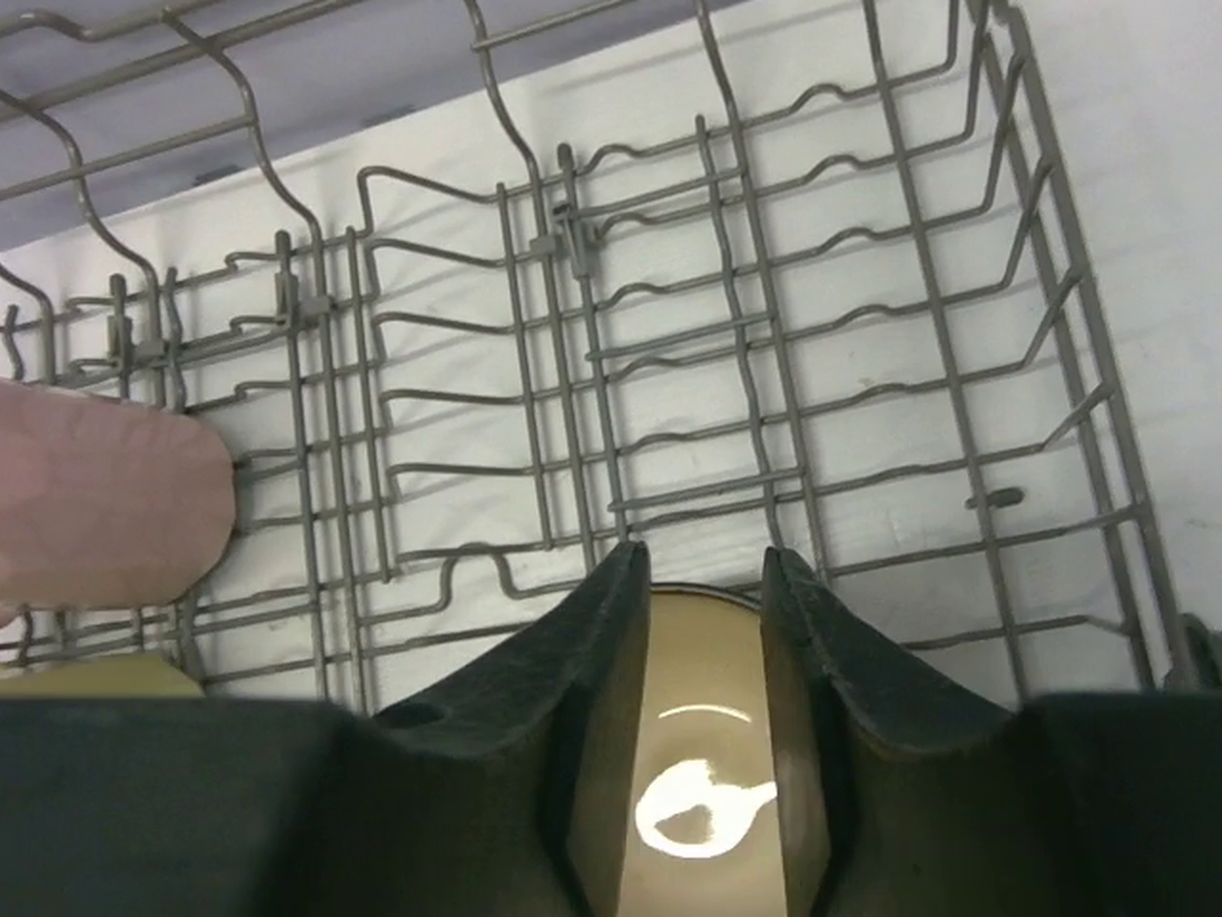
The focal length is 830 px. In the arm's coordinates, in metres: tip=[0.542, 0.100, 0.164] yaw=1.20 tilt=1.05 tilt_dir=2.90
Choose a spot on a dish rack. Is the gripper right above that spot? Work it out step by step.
Dish rack: at (728, 339)
Spot straight below the gripper: (800, 576)
Error right in the image ≈ -0.026 m
Error up in the image ≈ 0.089 m
Image right, in the arm's axes = (cos(yaw), sin(yaw)) = (cos(1.20), sin(1.20)) = (0.362, 0.932)
Image up, in the arm's axes = (-sin(yaw), cos(yaw)) = (-0.932, 0.362)
Move = error right * image right + error up * image up = -0.026 * (0.362, 0.932) + 0.089 * (-0.932, 0.362) = (-0.092, 0.008) m
New position = tip + move = (0.542, 0.100) + (-0.092, 0.008) = (0.450, 0.108) m
Distance to move = sqrt((-0.092)^2 + 0.008^2) = 0.092 m
Lined up (within 0.02 m)? 0.092 >= 0.02, so no
